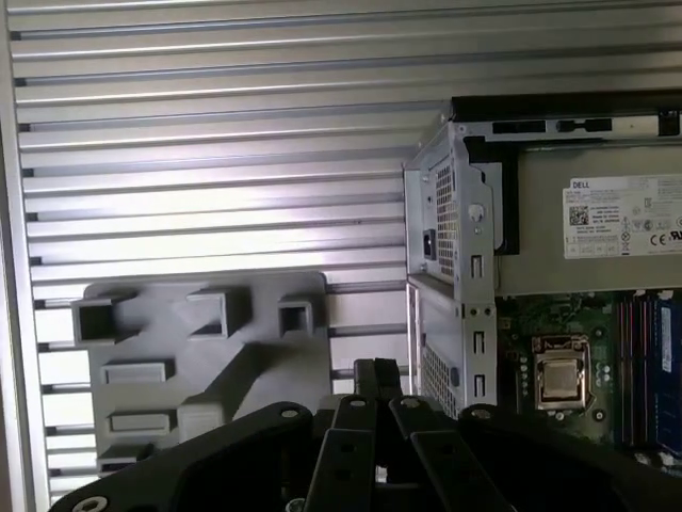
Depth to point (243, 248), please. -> About 379 mm.
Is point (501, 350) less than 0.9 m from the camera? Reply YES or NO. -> YES.
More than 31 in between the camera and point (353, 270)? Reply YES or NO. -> NO.
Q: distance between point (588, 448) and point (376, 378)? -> About 72 mm.
